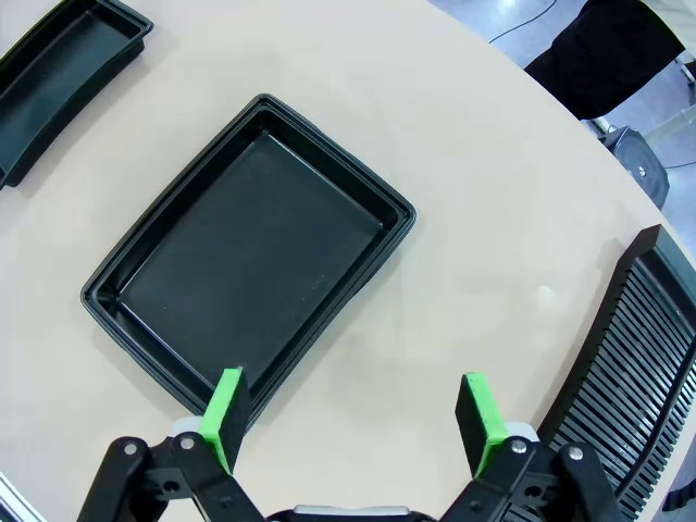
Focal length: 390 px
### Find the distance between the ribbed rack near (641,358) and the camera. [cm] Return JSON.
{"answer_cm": 27.9}

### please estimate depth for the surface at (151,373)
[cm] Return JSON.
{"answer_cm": 20.9}

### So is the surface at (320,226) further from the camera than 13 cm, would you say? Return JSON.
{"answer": true}

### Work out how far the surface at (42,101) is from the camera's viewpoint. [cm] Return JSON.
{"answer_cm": 24.9}

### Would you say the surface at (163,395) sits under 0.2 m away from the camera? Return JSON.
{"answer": false}

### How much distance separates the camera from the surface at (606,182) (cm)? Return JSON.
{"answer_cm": 32.7}

